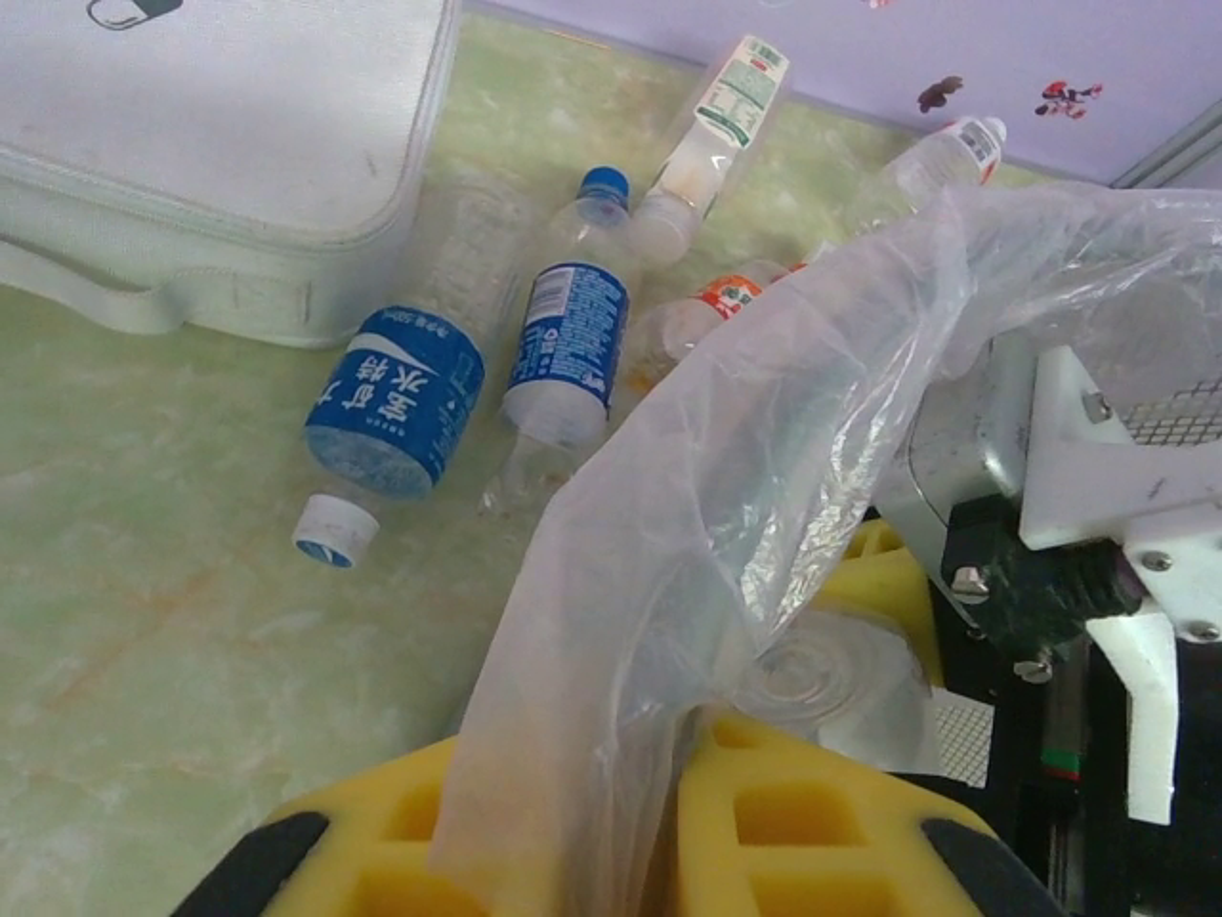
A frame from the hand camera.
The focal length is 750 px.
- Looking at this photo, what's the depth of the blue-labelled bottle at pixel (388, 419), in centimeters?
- Around 31.8 centimeters
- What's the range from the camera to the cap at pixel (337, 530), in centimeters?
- Around 30.8 centimeters
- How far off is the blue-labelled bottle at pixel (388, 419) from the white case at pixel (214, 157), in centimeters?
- Around 12.5 centimeters
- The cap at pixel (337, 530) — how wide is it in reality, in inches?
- Around 1.1 inches
